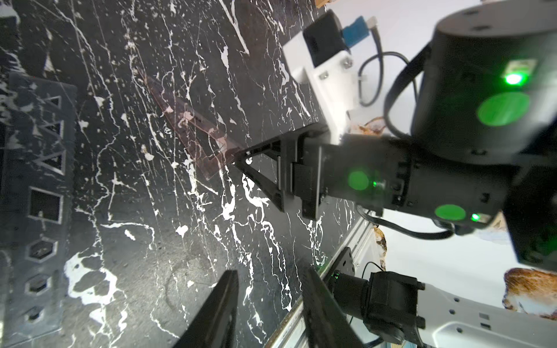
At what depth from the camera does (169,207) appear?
7.42 inches

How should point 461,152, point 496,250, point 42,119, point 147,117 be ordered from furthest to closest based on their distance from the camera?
point 496,250
point 147,117
point 42,119
point 461,152

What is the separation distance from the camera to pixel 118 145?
163 millimetres

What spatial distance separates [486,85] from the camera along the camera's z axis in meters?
0.093

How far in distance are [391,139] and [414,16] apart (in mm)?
494

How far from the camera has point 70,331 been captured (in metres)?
0.134

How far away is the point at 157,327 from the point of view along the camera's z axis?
172mm

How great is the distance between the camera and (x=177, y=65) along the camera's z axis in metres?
0.207

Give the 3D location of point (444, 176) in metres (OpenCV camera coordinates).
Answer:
(0.112, 0.004, 0.126)

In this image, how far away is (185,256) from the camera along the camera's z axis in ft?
0.638

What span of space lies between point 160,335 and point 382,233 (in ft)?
2.034

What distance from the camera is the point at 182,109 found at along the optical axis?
206 millimetres

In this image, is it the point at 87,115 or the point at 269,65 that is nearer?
the point at 87,115

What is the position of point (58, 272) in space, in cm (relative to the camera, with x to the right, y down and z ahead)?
(-14.6, 6.6, 13.2)

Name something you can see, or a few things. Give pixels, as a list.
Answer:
- clear stencil ruler [39,180]

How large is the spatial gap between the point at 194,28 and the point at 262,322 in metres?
0.353

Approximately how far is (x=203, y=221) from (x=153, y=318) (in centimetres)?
8.6

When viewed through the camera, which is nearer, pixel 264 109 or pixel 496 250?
pixel 264 109
